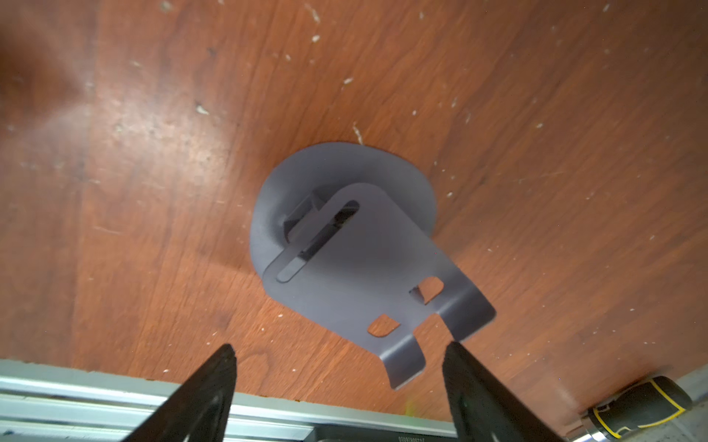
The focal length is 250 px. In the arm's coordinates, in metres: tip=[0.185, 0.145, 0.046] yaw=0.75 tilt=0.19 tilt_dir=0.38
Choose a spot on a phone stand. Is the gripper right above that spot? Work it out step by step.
Phone stand: pixel (364, 260)
Where the gripper would land: (336, 321)
Gap right in the image ≈ 0.012 m
Gap up in the image ≈ 0.030 m
Image right, in the arm's axes = (cos(yaw), sin(yaw)) = (cos(0.75), sin(0.75)) = (0.732, 0.682)
Image up, in the arm's axes = (-sin(yaw), cos(yaw)) = (-0.682, 0.732)
Move = gap right * image right + gap up * image up = 0.012 * (0.732, 0.682) + 0.030 * (-0.682, 0.732) = (-0.012, 0.030) m
New position = tip + move = (0.185, 0.145) + (-0.012, 0.030) = (0.173, 0.175) m
Distance to move = sqrt((-0.012)^2 + 0.030^2) = 0.032 m
Lined up (within 0.02 m)? 0.032 >= 0.02, so no
